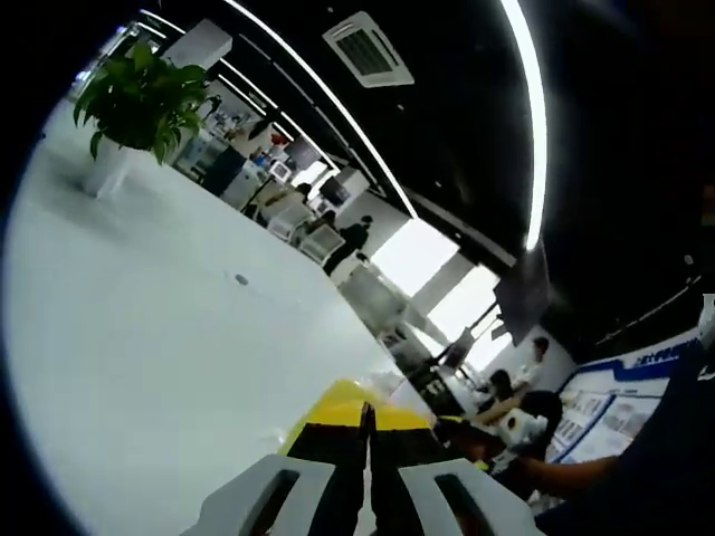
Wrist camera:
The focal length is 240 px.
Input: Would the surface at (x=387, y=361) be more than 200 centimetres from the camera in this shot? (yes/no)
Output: No.
